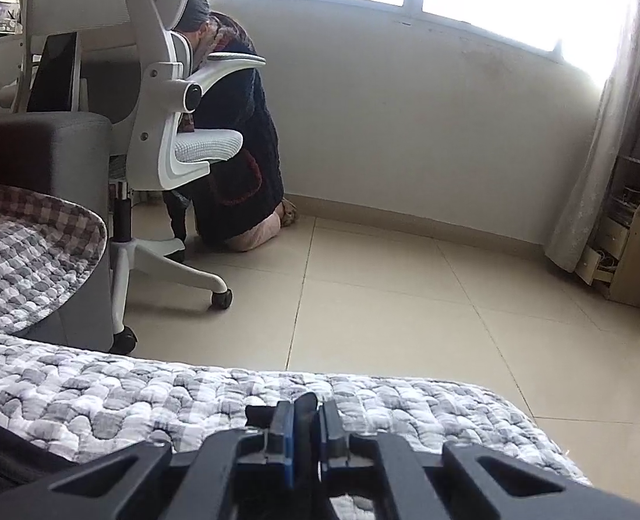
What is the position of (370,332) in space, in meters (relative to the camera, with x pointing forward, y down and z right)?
(1.113, 0.188, 0.131)

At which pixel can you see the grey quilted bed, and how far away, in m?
(129, 381), 0.231 m

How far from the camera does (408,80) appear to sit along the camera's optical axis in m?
1.798

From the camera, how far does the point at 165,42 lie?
0.657 meters

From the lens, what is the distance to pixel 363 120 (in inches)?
73.55

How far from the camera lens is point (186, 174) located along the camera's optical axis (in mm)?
810

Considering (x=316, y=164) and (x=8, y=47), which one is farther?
(x=316, y=164)

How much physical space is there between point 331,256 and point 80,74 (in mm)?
1078

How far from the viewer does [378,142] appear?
1.900m

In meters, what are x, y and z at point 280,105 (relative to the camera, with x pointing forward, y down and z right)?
(1.864, -0.701, -0.170)

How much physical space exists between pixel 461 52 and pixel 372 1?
1.499ft

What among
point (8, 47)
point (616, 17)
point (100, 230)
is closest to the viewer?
point (100, 230)

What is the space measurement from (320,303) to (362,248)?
0.542 m

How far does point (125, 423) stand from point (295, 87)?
1.849 m

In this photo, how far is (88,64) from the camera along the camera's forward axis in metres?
0.670

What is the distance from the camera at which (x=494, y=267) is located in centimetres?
178.1

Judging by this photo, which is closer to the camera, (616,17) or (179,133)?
(179,133)

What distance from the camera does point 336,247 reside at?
165.7cm
